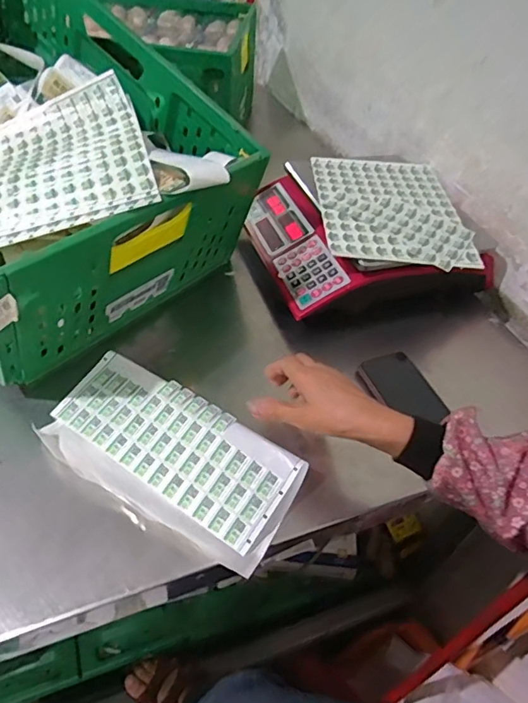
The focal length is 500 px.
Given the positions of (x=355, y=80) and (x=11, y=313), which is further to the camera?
(x=355, y=80)

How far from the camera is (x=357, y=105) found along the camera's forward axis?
1024mm

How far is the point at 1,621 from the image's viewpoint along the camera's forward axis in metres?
0.432

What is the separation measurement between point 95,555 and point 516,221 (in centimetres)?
69.1

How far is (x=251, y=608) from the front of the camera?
969 millimetres

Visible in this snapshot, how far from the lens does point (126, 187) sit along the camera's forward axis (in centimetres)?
55.1

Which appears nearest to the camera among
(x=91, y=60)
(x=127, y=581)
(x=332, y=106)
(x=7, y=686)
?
(x=127, y=581)

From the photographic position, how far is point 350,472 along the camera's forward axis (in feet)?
1.886

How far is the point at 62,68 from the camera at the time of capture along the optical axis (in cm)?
66.8

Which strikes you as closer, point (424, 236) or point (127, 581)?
point (127, 581)

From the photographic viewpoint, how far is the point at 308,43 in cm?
114.9

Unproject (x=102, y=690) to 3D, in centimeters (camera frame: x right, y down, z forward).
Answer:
(-30.7, 64.1, 93.7)

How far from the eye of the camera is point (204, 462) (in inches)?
20.64

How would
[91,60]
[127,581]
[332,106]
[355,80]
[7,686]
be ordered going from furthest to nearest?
1. [332,106]
2. [355,80]
3. [7,686]
4. [91,60]
5. [127,581]

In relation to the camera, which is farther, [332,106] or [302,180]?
[332,106]

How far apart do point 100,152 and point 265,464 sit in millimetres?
419

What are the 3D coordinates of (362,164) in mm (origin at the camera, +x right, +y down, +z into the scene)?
(167, -319, 844)

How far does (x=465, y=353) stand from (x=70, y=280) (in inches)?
21.48

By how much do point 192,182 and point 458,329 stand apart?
45.1 cm

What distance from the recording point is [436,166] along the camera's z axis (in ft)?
2.781

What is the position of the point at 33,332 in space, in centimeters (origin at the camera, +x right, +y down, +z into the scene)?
(-25.1, -2.0, 53.9)

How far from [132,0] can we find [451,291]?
39.41 inches

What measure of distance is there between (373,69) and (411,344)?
0.568 metres
